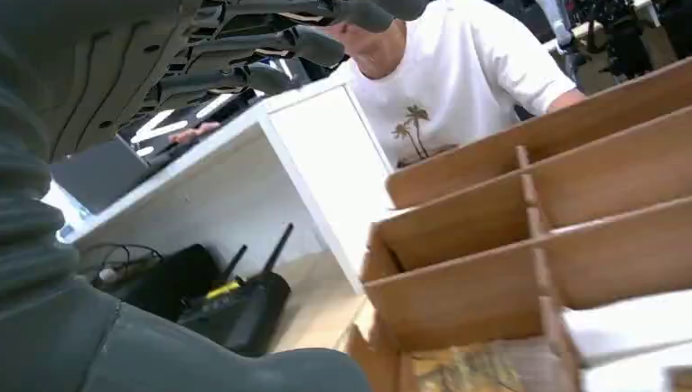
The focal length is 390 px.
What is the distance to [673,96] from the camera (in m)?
0.20

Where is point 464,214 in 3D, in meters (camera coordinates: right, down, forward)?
(0.071, 0.011, 0.237)

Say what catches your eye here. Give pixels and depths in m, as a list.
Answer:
- printed card (472, 375): 0.204 m
- box (580, 201): 0.212 m

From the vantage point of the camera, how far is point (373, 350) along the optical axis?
222 millimetres

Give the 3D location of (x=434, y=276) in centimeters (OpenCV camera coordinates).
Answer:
(4.6, 4.3, 20.9)

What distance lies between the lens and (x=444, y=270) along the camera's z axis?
0.673 feet

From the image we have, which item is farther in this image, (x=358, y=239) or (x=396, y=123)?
(x=396, y=123)

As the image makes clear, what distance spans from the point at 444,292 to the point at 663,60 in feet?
7.30

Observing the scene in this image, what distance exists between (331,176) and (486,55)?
43.3cm

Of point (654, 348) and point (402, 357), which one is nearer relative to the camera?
point (654, 348)

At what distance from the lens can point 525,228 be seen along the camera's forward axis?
0.743 feet

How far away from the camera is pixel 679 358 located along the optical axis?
0.14 metres

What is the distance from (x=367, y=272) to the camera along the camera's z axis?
0.795 ft

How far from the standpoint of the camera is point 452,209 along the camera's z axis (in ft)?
0.78

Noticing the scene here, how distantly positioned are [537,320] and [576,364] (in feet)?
0.13

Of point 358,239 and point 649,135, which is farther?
point 358,239

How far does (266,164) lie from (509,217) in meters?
0.48

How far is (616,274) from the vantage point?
174 millimetres
